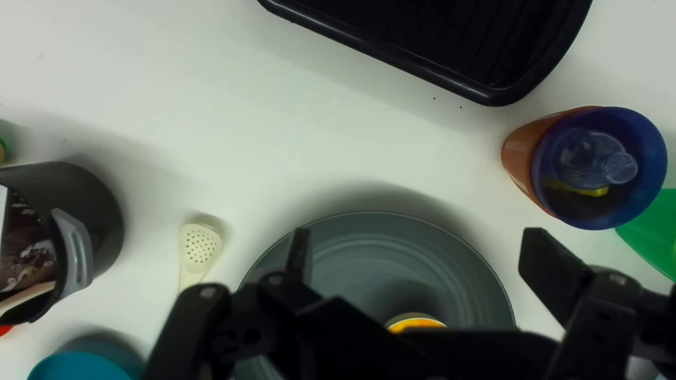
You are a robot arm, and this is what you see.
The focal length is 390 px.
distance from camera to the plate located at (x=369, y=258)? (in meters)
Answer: 0.349
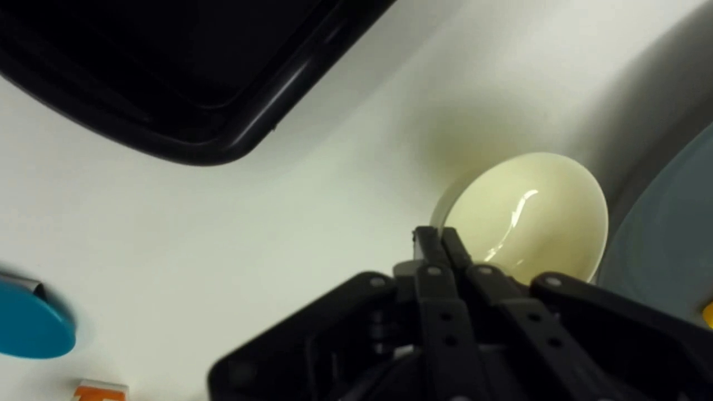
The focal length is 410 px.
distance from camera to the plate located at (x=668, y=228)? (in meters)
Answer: 0.222
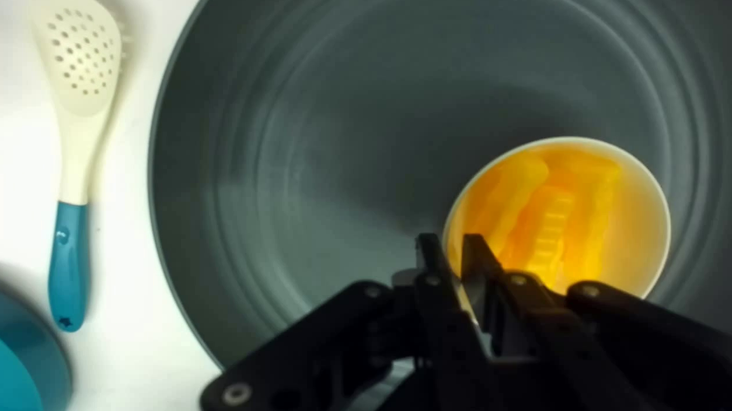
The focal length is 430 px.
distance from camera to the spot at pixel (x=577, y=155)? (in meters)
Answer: 0.160
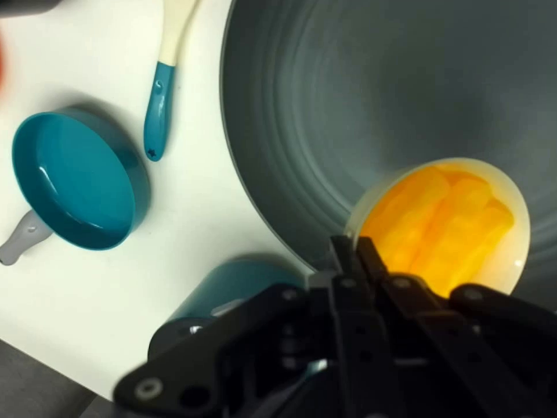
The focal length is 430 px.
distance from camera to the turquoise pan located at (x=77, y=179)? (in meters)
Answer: 0.341
